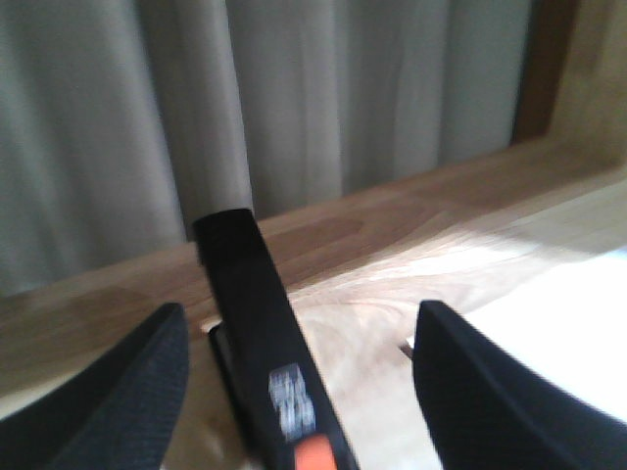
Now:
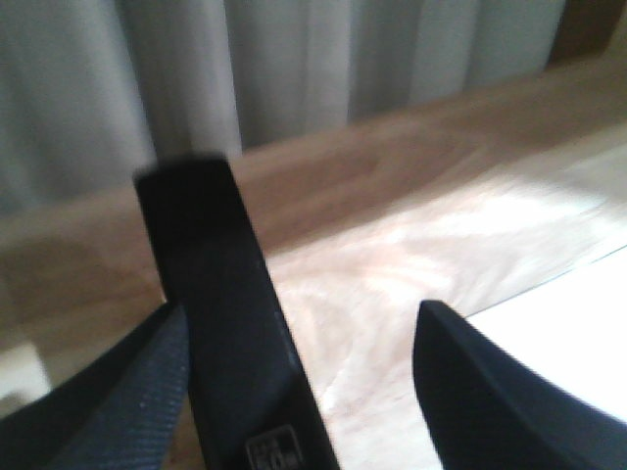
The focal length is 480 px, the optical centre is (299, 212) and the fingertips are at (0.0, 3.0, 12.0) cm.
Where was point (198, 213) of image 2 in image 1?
[233, 245]
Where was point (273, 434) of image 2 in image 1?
[286, 368]
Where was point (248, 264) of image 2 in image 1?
[269, 276]
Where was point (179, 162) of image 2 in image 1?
[219, 213]
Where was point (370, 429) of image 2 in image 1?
[359, 408]
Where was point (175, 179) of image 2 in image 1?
[217, 224]
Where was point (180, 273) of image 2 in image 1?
[223, 282]
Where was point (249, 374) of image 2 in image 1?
[271, 341]
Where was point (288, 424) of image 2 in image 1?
[295, 363]
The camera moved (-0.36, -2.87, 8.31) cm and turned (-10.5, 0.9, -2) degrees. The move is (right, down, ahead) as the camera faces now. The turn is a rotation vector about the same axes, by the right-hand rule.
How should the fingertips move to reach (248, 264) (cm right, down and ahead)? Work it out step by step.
Same point in image 1: (269, 276)
Lens distortion: small
With the camera's turn undone = (269, 276) rotated by (10.5, -0.9, 2) degrees = (261, 186)
Shift in y = 186 - 264 = -78 px
Pixels from centre = 186 - 212 = -26 px
Depth = (focal length * move down - pixels from centre * move ahead) / shift = (480 * (-2.87) - (-26) * 8.31) / (-78) = (-1377.6 - (-216.06)) / (-78) = -1161.54 / (-78) = 14.9 cm
Right of the camera = (x - centre x) * depth / focal length = (248 - 299) * 14.9 / 480 = -1.6 cm
Down from the camera = (y - centre y) * depth / focal length = (264 - 212) * 14.9 / 480 = 1.6 cm
Offset = (right, down, depth) - fingertips = (-1.6, 1.6, 14.9) - (0.0, 3.0, 12.0) = (-1.6, -1.4, 2.9) cm
Between the fingers? no
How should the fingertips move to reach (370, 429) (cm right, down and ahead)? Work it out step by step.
Same point in image 1: (359, 408)
Lens distortion: small
With the camera's turn undone = (359, 408) rotated by (10.5, -0.9, 2) degrees = (343, 313)
Shift in y = 313 - 429 = -116 px
Pixels from centre = 313 - 212 = 101 px
Depth = (focal length * move down - pixels from centre * move ahead) / shift = (480 * (-2.87) - 101 * 8.31) / (-116) = (-1377.6 - 839.31) / (-116) = -2216.91 / (-116) = 19.1 cm
Right of the camera = (x - centre x) * depth / focal length = (370 - 299) * 19.1 / 480 = 2.8 cm
Down from the camera = (y - centre y) * depth / focal length = (429 - 212) * 19.1 / 480 = 8.6 cm
Offset = (right, down, depth) - fingertips = (2.8, 8.6, 19.1) - (0.0, 3.0, 12.0) = (2.8, 5.6, 7.1) cm
Between the fingers? no
